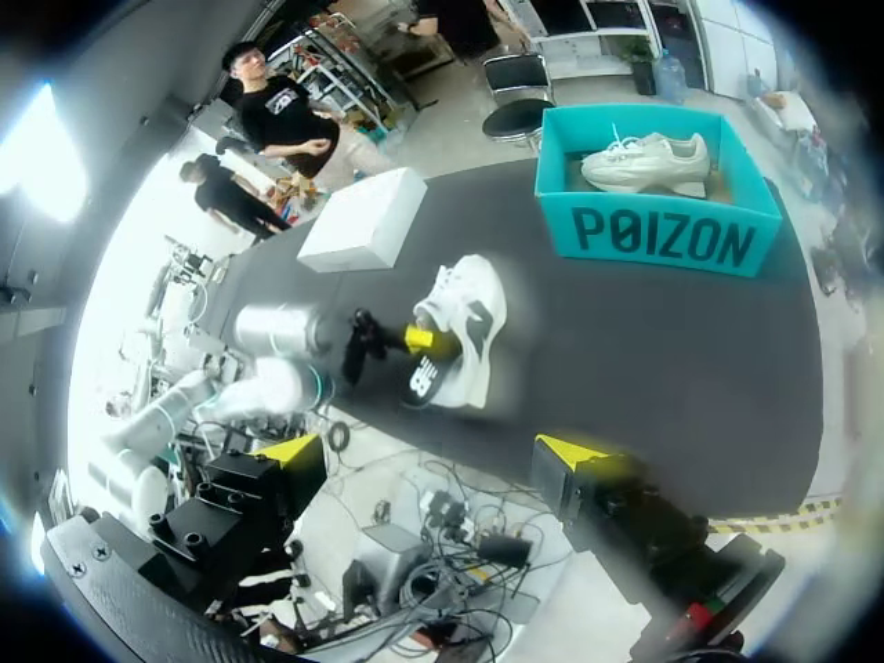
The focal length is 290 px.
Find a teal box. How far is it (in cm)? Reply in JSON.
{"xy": [658, 228], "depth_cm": 30.8}
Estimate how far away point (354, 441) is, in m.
1.606
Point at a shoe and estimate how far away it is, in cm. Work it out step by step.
Location: (464, 304)
Opposite edges: (453, 267), (478, 408)
Apparent size = √((478 − 453)² + (408 − 267)²) = 143 px
Real size ≈ 24.7 cm
Depth = focal length × real size ÷ apparent size = 290 × 24.7 ÷ 143 = 50.1 cm
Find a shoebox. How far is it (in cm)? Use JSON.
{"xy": [361, 228], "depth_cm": 69.8}
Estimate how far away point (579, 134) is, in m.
0.459
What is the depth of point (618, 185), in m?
0.423
